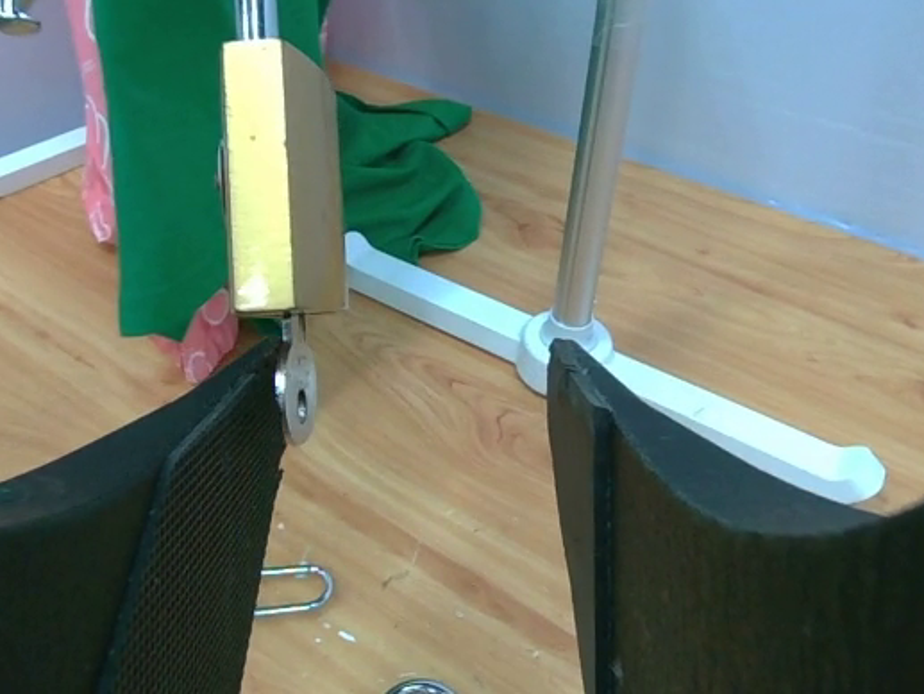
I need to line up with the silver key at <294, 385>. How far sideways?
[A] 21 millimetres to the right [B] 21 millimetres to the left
B

